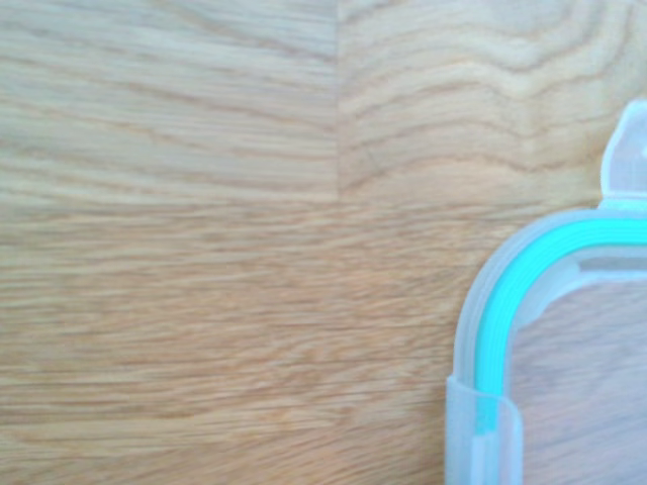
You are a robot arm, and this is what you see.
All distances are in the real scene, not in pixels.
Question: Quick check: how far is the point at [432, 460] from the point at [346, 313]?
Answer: Around 0.042 meters, point to point.

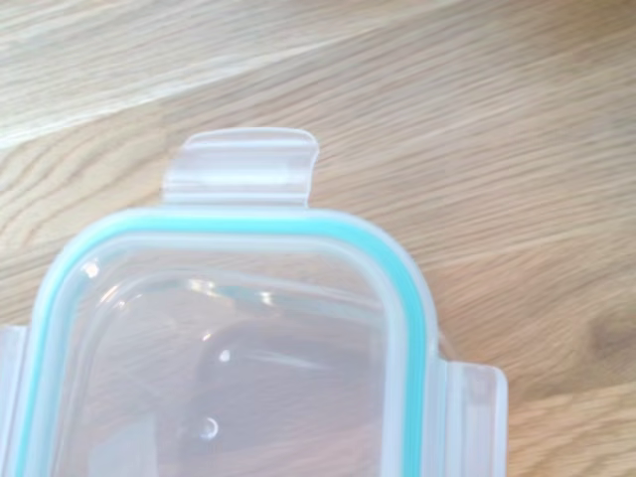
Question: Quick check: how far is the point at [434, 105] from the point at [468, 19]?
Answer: Around 0.036 meters, point to point.

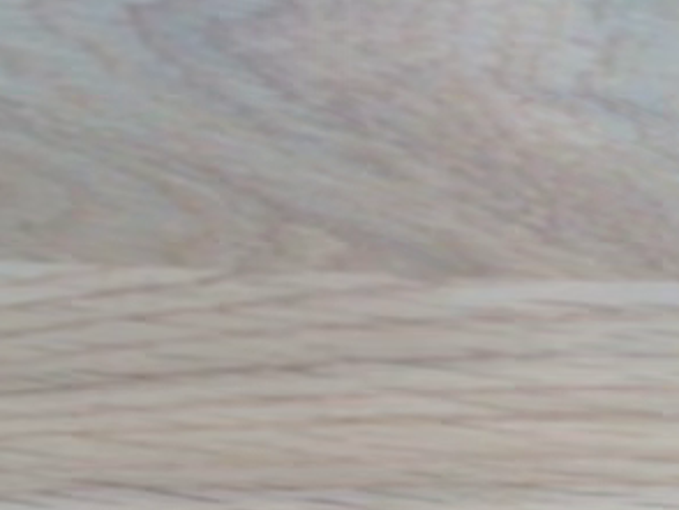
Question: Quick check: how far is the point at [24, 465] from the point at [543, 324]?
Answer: Around 0.083 meters, point to point.

